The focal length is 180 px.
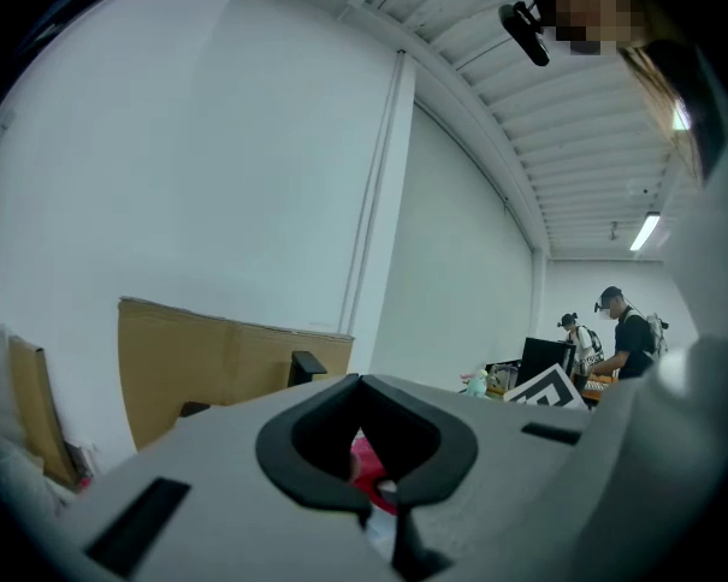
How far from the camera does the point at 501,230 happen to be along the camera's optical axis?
1702 mm

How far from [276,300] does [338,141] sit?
550mm

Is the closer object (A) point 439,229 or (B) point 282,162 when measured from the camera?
(B) point 282,162

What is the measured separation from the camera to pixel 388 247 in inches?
22.85

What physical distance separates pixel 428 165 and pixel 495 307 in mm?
1489

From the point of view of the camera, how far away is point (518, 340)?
2350 millimetres

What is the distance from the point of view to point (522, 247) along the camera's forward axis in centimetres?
231.1

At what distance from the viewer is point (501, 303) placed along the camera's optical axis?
173.5cm

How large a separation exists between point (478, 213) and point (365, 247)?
140.2 cm

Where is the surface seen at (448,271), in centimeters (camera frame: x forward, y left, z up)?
(111.7, -55.0, 12.8)

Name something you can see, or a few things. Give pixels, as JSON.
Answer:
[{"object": "towel", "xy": [370, 458]}]

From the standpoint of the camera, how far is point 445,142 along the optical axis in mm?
1131

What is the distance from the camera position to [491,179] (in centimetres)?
155.7

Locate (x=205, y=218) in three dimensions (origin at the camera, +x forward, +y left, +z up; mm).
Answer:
(327, 377, 173)

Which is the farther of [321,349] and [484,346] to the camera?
[484,346]

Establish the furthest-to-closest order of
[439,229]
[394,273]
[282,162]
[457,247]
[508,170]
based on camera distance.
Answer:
[508,170] → [457,247] → [439,229] → [394,273] → [282,162]

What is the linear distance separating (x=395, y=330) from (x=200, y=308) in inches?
31.20

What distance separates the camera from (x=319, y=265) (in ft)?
1.611
